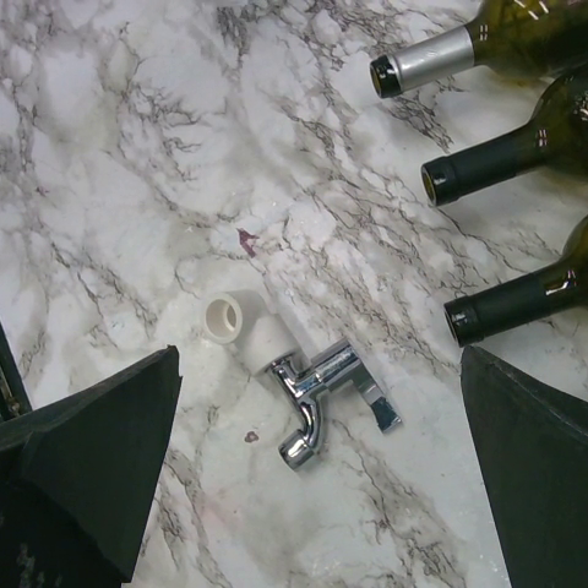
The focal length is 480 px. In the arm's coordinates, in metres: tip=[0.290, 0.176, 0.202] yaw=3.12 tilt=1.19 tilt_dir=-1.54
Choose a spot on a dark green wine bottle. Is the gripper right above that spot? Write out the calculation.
Dark green wine bottle: pixel (524, 39)
Where the gripper would land: (367, 411)
Offset right in the image ≈ 0.119 m
Offset up in the image ≈ 0.231 m
Image right, in the arm's axes = (cos(yaw), sin(yaw)) = (cos(3.12), sin(3.12)) = (-1.000, 0.022)
Image up, in the arm's axes = (-sin(yaw), cos(yaw)) = (-0.022, -1.000)
Move = offset right * image right + offset up * image up = 0.119 * (-1.000, 0.022) + 0.231 * (-0.022, -1.000) = (-0.124, -0.228) m
New position = tip + move = (0.290, 0.176) + (-0.124, -0.228) = (0.166, -0.052) m
Distance to move = sqrt((-0.124)^2 + (-0.228)^2) = 0.260 m
Lined up (within 0.02 m)? 0.260 >= 0.02, so no
